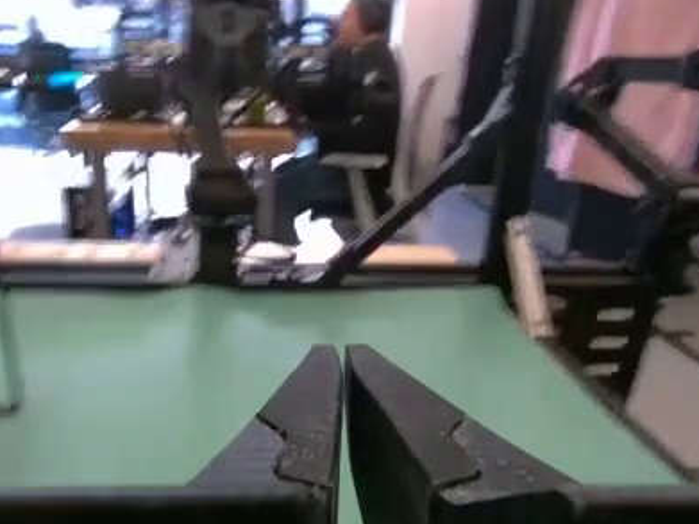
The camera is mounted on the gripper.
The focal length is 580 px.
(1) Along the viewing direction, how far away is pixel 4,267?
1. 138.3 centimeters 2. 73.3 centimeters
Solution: 2.
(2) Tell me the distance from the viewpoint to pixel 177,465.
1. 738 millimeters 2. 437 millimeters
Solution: 2.
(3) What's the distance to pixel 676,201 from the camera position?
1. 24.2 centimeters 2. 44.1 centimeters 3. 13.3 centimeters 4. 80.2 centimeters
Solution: 4.
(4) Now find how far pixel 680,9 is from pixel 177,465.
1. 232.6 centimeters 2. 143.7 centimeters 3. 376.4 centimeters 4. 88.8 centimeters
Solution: 3.
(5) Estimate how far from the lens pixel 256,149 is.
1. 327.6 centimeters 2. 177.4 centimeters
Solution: 2.
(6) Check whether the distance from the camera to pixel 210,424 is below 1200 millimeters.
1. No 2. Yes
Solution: 2.
